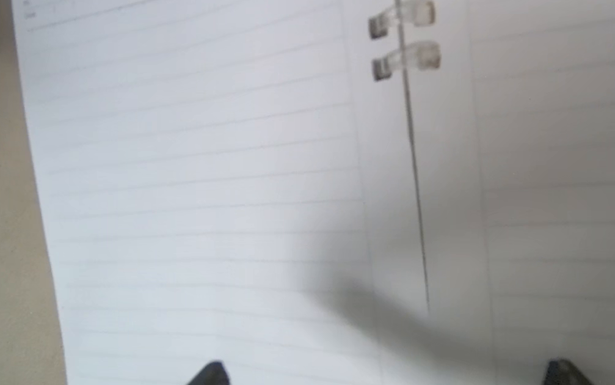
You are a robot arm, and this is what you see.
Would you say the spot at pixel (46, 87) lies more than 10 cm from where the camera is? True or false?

true

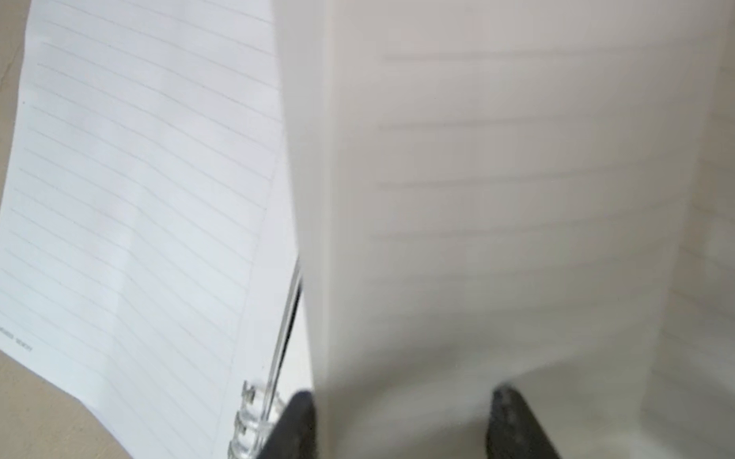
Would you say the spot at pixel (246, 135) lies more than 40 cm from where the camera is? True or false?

false

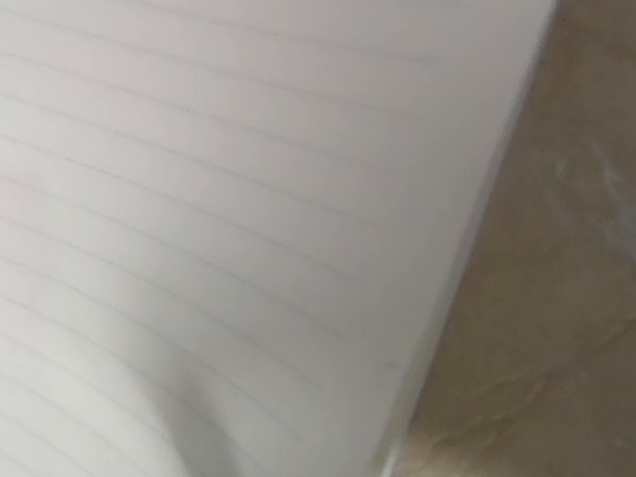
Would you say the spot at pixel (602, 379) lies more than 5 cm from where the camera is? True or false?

true

